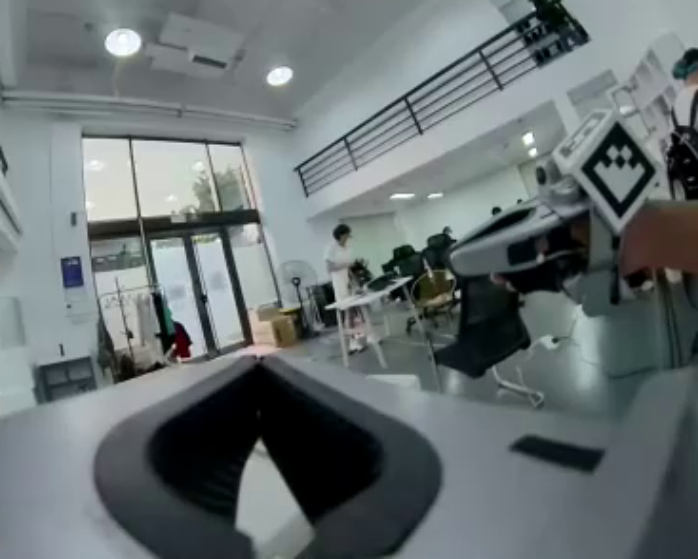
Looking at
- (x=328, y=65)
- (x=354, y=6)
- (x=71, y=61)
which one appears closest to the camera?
(x=71, y=61)

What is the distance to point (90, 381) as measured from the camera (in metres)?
2.78

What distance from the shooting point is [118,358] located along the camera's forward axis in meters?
3.20

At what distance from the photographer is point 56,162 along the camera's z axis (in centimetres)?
256.2

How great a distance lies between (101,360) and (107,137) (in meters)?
3.84

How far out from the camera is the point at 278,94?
5787mm

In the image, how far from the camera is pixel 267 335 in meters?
5.01

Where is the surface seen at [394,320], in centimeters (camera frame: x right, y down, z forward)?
(75.5, 67.6, 497.7)

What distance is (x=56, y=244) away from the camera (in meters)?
2.61

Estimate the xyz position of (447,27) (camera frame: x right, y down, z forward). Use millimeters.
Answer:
(2052, -4162, 3953)

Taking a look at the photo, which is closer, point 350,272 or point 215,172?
point 350,272

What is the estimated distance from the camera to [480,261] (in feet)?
0.84

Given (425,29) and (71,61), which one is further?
(425,29)

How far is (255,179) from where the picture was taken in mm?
5675

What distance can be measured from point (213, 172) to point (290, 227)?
2087mm

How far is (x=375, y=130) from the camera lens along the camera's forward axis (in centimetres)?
519.9

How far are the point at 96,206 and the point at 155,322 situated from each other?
216.0 centimetres

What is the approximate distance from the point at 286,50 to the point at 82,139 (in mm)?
4466

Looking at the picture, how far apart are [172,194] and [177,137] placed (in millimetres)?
1321

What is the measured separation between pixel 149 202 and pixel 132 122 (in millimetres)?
1506

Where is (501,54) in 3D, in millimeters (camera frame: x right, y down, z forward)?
(2686, -3327, 3720)

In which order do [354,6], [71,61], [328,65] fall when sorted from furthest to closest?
1. [328,65]
2. [354,6]
3. [71,61]

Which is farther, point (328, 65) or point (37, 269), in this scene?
point (328, 65)
